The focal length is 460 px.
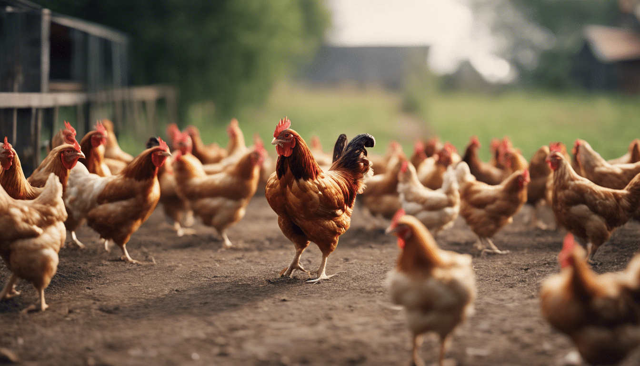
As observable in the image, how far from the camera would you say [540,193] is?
6984 mm

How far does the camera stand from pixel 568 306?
2.75m

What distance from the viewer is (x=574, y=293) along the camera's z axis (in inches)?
109

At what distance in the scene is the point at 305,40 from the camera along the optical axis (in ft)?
95.0

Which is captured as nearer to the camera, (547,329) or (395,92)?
(547,329)

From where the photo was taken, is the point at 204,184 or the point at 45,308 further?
the point at 204,184

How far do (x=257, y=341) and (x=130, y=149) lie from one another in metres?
11.2

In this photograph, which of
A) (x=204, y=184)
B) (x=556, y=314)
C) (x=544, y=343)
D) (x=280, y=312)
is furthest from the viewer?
(x=204, y=184)

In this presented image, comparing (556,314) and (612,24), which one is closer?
(556,314)

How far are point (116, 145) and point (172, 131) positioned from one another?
1.12 m

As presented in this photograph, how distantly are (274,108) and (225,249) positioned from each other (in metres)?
22.9

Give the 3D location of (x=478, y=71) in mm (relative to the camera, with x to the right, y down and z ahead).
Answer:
(13600, -9522, 39469)

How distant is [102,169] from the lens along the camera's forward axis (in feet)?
19.9

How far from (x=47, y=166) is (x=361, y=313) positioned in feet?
12.1

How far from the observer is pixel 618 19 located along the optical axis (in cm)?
3500

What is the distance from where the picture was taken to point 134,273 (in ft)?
16.9

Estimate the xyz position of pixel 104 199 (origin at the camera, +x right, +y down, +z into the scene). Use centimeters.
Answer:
(-250, 20, 533)

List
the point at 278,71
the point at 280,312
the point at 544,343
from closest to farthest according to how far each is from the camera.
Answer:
the point at 544,343, the point at 280,312, the point at 278,71

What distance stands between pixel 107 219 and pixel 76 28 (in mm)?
7233

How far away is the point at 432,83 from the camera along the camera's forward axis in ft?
98.5

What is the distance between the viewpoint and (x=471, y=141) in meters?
7.71

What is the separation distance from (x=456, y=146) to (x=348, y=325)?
1462cm

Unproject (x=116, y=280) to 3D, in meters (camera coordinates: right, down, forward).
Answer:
(-2.15, 1.04, 4.88)
